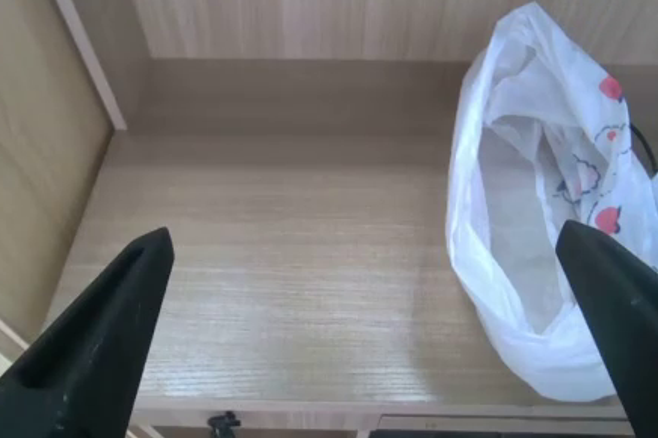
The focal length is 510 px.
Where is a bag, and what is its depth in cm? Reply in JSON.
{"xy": [547, 168], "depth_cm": 55.0}
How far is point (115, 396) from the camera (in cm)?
9.4
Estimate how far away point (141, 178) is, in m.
0.553
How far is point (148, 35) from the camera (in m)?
0.641
